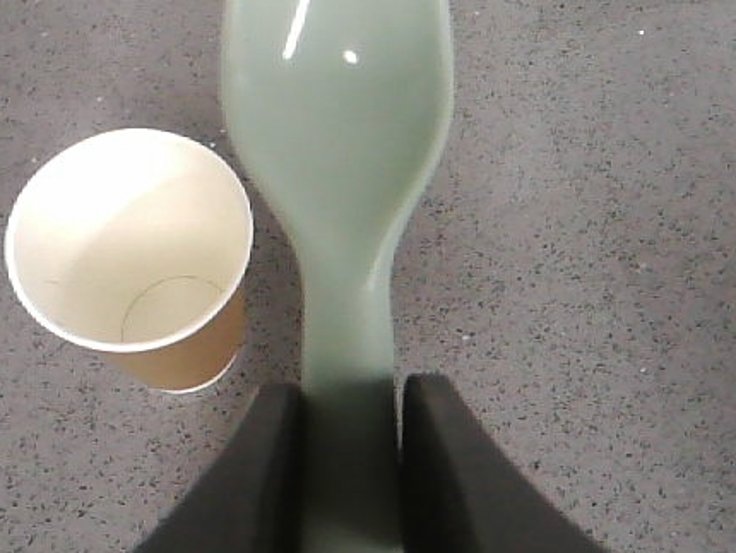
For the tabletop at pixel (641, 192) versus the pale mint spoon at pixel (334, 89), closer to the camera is the pale mint spoon.
